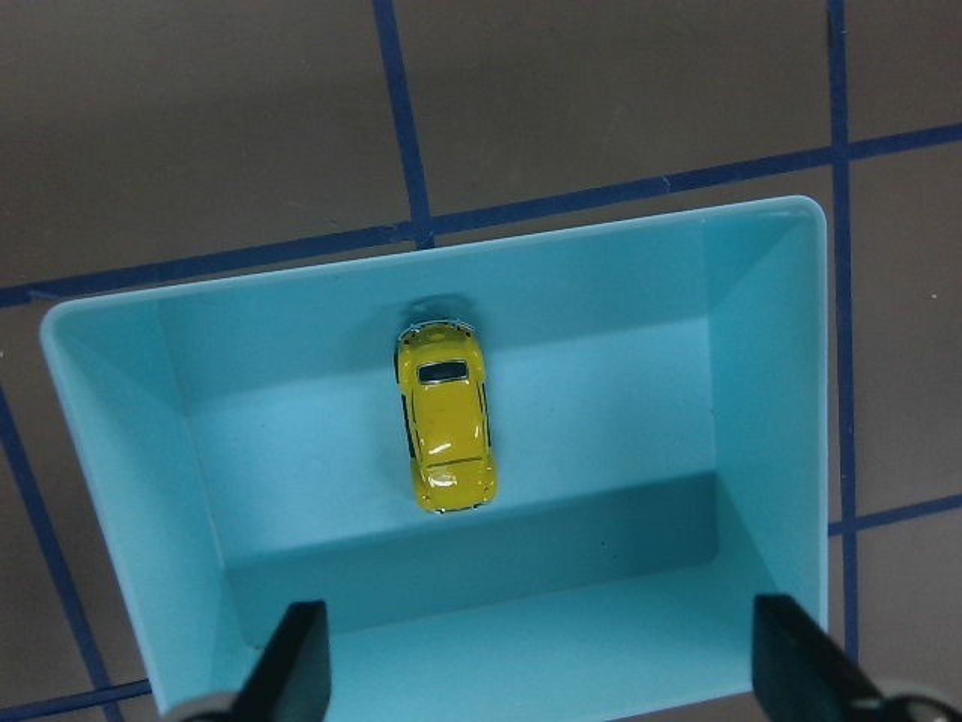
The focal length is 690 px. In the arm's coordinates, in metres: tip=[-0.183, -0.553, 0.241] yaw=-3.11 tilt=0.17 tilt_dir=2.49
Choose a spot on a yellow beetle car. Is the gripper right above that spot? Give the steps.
Yellow beetle car: pixel (439, 361)
Where the gripper would land: (456, 398)
Gap right in the image ≈ -0.008 m
Gap up in the image ≈ 0.019 m
Image right, in the arm's axes = (cos(yaw), sin(yaw)) = (cos(-3.11), sin(-3.11)) = (-1.000, -0.032)
Image up, in the arm's axes = (-sin(yaw), cos(yaw)) = (0.032, -1.000)
Move = gap right × image right + gap up × image up = -0.008 × (-1.000, -0.032) + 0.019 × (0.032, -1.000) = (0.009, -0.019) m
New position = tip + move = (-0.183, -0.553) + (0.009, -0.019) = (-0.174, -0.572) m
Distance to move = √(0.009² + (-0.019)²) = 0.021 m
Lined up (within 0.02 m)? 0.021 ≥ 0.02, so no
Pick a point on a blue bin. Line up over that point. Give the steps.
Blue bin: pixel (653, 345)
Where the gripper would land: (456, 398)
Gap right in the image ≈ 0.117 m
Gap up in the image ≈ 0.017 m
Image right, in the arm's axes = (cos(yaw), sin(yaw)) = (cos(-3.11), sin(-3.11)) = (-1.000, -0.032)
Image up, in the arm's axes = (-sin(yaw), cos(yaw)) = (0.032, -1.000)
Move = gap right × image right + gap up × image up = 0.117 × (-1.000, -0.032) + 0.017 × (0.032, -1.000) = (-0.116, -0.021) m
New position = tip + move = (-0.183, -0.553) + (-0.116, -0.021) = (-0.299, -0.574) m
Distance to move = √((-0.116)² + (-0.021)²) = 0.118 m
Lined up before the move (within 0.02 m)? 0.118 ≥ 0.02, so no
